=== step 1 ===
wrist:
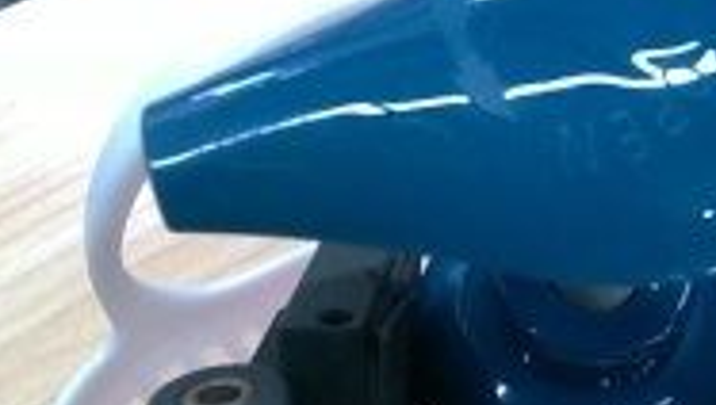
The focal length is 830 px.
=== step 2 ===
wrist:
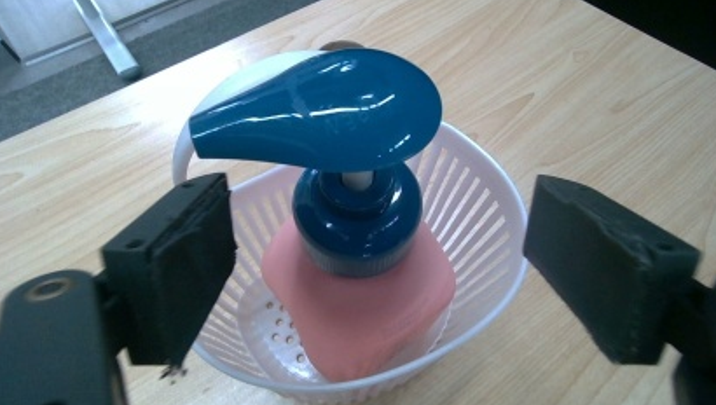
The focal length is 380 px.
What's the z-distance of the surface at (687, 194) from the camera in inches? 10.4 inches
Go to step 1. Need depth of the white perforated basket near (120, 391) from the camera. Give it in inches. 5.3 inches
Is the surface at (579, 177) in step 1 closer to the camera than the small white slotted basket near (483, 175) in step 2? Yes
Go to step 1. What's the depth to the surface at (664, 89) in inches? 2.4 inches
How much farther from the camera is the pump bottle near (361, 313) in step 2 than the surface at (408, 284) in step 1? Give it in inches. 1.0 inches
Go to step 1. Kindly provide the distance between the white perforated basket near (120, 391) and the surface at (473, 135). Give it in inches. 3.6 inches
